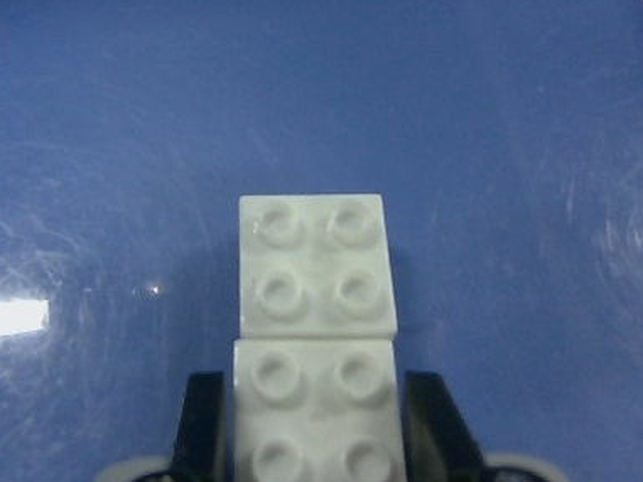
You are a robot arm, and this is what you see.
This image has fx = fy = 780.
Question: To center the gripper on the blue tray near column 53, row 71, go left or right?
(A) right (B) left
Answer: (B)

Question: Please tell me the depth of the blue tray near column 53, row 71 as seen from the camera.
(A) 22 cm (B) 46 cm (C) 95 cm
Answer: (A)

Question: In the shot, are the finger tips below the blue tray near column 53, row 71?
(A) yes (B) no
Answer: (A)

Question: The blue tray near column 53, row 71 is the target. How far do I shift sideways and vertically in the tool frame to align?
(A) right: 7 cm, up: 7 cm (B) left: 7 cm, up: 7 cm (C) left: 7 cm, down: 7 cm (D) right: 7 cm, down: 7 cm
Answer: (B)

